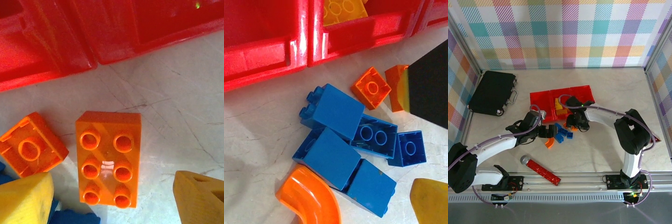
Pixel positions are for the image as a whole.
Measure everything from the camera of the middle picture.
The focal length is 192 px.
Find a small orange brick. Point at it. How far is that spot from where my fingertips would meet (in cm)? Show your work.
Where the fingertips would meet: pixel (314, 189), depth ≈ 9.3 cm
Small orange brick: pixel (370, 88), depth ≈ 19.3 cm
Forward = object depth - fingertip depth = 19.3 - 9.3 = 10.0 cm
Right of the fingertips ≈ 5.8 cm
Down from the fingertips ≈ -6.5 cm
Straight-line distance = √(forward² + right² + down²) = √(10.0² + 5.8² + (-6.5)²) = 13.3 cm
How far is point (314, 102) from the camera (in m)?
0.159
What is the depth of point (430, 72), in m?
0.131
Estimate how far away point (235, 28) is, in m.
0.160
